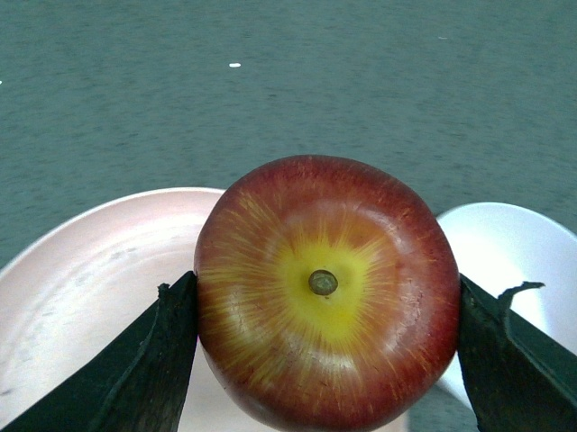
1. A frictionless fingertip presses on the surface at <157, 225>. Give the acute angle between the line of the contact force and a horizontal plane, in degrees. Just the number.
52
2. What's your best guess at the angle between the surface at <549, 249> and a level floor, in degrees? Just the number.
63
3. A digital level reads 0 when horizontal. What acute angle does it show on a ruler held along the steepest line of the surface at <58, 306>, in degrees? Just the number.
26
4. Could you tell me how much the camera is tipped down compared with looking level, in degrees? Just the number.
63
